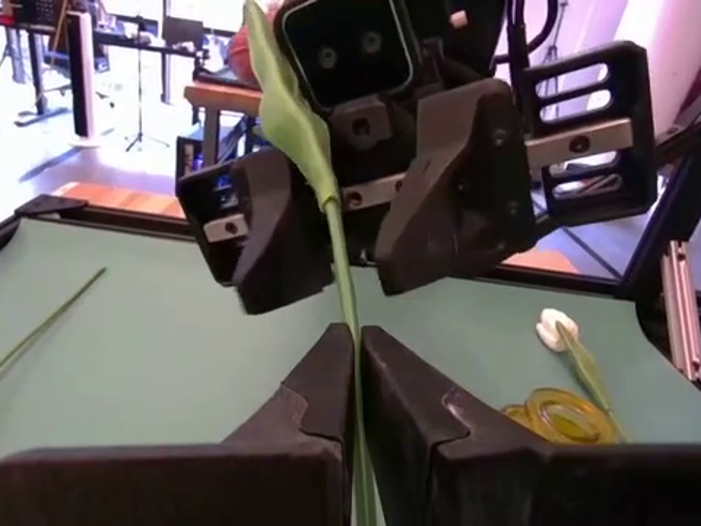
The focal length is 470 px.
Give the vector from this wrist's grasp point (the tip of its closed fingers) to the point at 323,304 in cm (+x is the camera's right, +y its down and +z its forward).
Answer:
(-3.0, 2.3, 37.8)

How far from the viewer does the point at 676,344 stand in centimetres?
52.5

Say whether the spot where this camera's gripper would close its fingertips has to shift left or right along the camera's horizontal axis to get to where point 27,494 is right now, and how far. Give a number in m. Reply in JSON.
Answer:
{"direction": "left", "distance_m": 0.026}

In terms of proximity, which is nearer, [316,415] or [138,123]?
[316,415]

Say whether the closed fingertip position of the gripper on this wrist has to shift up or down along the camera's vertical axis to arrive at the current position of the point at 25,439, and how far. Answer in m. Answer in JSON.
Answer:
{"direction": "down", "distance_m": 0.091}

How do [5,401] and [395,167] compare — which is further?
[5,401]

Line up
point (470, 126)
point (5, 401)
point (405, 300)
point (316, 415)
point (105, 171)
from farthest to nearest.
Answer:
point (105, 171) → point (405, 300) → point (5, 401) → point (470, 126) → point (316, 415)

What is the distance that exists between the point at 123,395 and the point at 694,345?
1.821 feet

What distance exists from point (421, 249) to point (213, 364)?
0.291m

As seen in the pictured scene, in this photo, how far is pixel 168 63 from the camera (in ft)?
10.653

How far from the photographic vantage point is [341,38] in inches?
7.10

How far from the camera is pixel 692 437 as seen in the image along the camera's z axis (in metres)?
0.414

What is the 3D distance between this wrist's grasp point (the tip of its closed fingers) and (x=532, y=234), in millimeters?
79

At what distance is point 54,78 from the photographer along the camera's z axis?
3533 mm

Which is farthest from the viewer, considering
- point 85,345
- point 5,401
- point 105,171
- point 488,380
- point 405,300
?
point 105,171

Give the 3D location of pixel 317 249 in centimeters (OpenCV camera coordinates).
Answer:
(-1.1, -0.4, 15.1)

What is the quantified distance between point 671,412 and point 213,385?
0.399 meters

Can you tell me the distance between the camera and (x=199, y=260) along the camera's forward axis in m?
0.522

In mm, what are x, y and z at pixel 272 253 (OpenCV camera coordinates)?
(-23, -3, 137)

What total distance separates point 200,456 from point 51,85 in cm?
445.4

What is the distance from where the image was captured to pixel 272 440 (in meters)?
0.058

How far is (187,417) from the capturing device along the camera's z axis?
32.3 centimetres

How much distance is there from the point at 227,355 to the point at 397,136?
0.886 feet

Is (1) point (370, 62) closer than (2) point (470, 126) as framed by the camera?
No

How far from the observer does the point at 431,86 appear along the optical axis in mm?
187

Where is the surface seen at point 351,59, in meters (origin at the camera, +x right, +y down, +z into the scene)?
(0.000, -0.079, 0.184)

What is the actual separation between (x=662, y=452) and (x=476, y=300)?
52.6 centimetres
